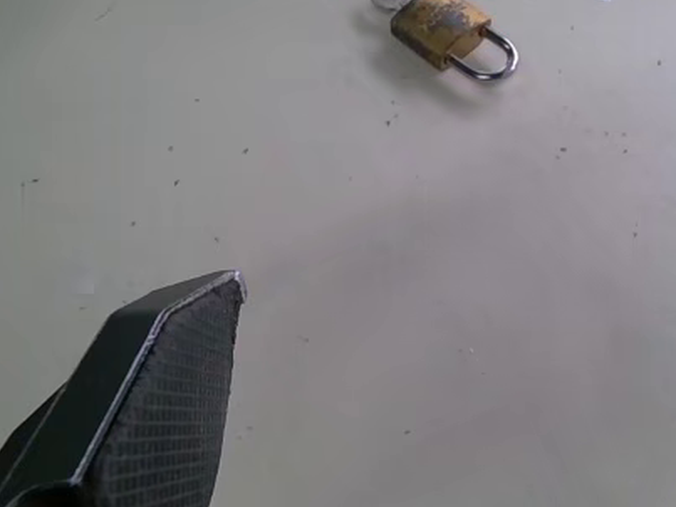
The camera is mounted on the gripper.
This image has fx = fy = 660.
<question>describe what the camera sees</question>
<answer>A pale, speckled surface with a scuffed gold-colored padlock near the top edge and a black gripper finger with a ribbed pad at the lower left.</answer>
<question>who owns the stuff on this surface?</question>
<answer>Can't tell who owns it from a photo.</answer>
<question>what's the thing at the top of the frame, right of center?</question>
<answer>It's a worn brass-colored padlock with a silver shackle.</answer>
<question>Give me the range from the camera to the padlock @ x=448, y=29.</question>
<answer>20.9 cm, roughly.</answer>
